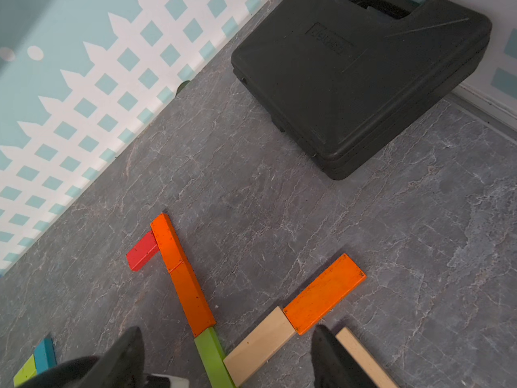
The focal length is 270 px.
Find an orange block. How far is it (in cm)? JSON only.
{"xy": [343, 275], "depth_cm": 28.0}
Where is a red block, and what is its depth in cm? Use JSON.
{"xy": [141, 253], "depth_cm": 43.1}
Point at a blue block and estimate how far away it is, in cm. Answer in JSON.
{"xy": [44, 351], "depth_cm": 47.0}
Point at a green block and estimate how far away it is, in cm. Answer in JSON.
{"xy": [208, 346], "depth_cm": 33.0}
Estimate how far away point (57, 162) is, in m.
0.575
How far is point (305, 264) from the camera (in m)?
0.316
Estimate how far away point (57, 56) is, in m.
0.450
